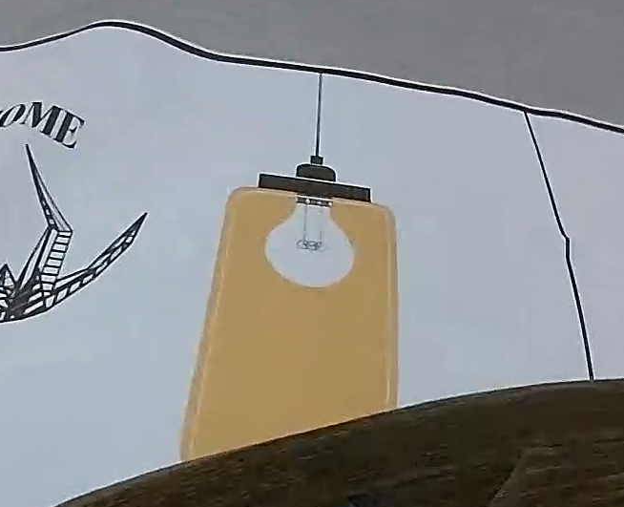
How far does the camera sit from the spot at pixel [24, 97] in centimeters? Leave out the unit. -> 28.1
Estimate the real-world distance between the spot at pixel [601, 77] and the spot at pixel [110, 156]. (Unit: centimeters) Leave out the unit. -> 25.9
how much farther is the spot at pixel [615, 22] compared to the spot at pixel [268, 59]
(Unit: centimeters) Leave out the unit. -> 8.6
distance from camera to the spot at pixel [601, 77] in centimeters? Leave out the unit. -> 35.5
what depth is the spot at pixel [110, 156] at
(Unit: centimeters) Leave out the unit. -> 26.0
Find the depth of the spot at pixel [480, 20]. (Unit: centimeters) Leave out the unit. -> 37.4
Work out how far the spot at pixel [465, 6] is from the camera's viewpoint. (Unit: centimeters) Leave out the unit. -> 38.4
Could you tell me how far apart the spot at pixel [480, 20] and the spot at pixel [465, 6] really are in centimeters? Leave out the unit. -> 1.7
